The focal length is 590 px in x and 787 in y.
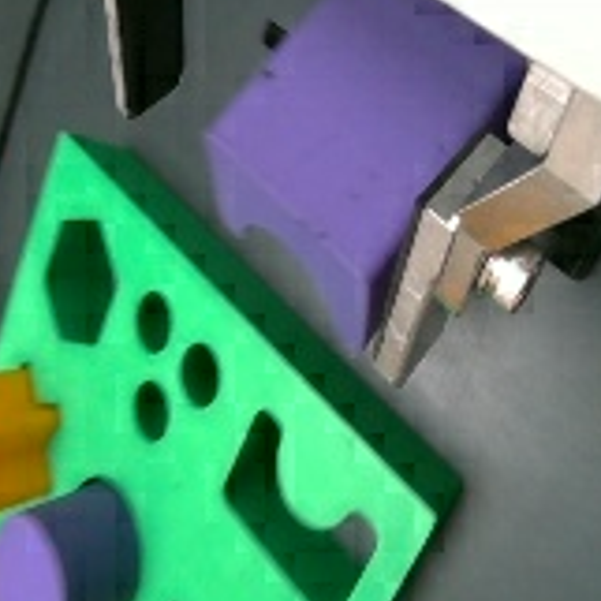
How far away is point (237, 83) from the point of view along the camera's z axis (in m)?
0.30

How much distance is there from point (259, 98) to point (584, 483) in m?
0.17

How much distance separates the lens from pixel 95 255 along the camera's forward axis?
326mm

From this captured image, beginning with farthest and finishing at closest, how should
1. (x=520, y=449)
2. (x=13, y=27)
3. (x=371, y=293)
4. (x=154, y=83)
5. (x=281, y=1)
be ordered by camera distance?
(x=13, y=27), (x=281, y=1), (x=520, y=449), (x=154, y=83), (x=371, y=293)

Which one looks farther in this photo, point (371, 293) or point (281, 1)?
point (281, 1)

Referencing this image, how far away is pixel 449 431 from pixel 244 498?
92 mm

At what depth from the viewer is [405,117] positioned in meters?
0.16

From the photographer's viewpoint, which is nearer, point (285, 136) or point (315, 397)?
point (285, 136)

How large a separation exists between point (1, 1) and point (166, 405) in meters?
0.23

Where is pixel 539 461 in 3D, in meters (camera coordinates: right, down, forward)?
(0.094, 0.048, 0.245)

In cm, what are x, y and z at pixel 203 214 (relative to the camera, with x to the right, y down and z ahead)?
(-5.3, -3.5, 31.5)

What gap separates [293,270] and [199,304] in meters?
0.06

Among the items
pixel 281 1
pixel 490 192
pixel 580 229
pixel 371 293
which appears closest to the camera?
pixel 490 192

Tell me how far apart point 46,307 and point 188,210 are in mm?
86

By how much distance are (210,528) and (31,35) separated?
277 mm

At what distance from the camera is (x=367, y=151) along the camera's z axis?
16.0cm

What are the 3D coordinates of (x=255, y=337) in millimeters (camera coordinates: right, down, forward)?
(-19, 12, 244)

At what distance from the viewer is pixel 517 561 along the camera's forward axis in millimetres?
249

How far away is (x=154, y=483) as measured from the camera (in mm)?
268

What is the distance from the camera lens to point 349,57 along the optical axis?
17.2 cm

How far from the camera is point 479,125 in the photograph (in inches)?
6.48

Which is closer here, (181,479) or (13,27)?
(181,479)

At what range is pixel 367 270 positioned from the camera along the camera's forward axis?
14.8cm
